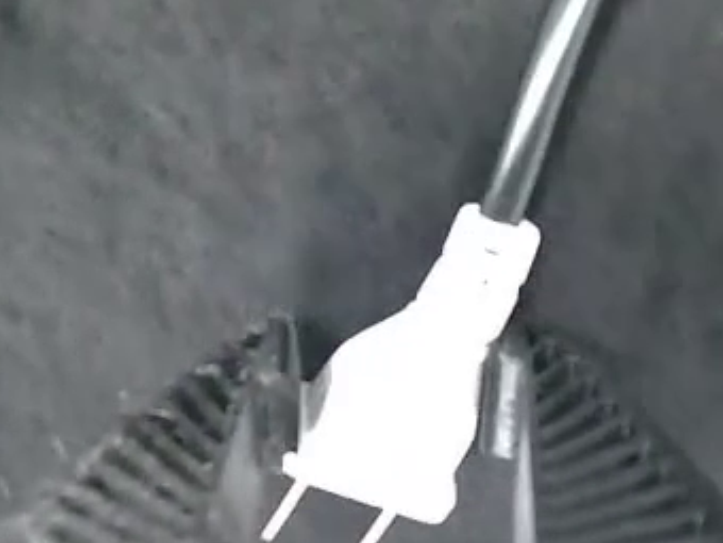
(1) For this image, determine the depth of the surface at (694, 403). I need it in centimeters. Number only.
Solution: 12.2
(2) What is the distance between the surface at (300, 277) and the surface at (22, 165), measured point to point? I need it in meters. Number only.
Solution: 0.035
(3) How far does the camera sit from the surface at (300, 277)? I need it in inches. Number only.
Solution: 4.6
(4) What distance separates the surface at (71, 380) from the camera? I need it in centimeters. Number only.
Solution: 12.6
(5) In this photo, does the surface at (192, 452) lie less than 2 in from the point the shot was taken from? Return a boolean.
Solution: false
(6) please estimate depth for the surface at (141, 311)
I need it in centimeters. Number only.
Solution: 12.1
